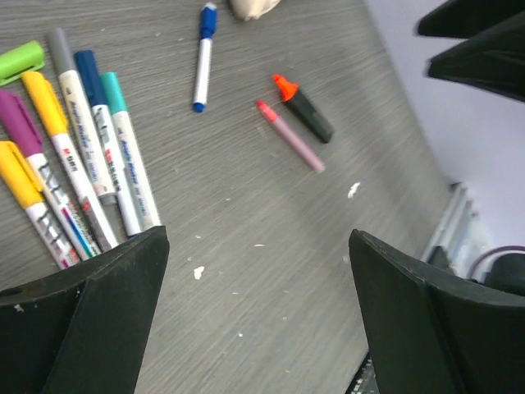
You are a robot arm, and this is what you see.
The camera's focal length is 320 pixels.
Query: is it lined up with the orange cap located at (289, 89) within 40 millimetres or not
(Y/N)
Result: N
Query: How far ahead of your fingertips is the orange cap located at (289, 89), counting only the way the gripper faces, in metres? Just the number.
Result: 0.226
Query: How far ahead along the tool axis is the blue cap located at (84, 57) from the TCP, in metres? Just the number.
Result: 0.131
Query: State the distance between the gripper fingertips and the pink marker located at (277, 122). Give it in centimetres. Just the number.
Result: 20.6
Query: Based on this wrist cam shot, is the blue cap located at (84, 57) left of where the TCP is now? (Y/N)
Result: Y
